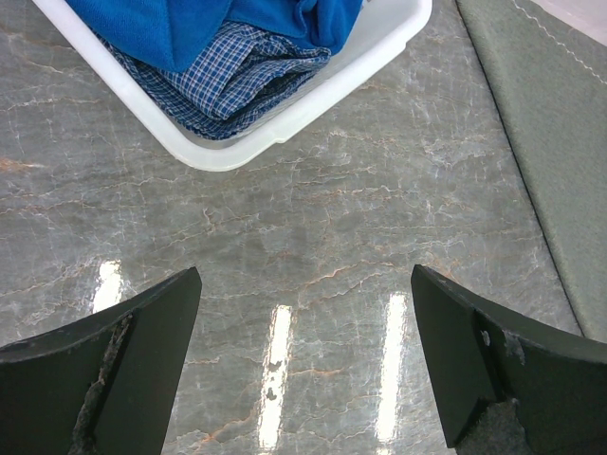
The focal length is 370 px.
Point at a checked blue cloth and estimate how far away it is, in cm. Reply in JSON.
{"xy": [249, 68], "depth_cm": 29.1}
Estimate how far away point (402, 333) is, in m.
0.403
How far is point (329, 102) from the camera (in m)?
0.269
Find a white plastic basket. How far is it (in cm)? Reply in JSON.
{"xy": [389, 23], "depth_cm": 32.1}
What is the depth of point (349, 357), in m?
0.377
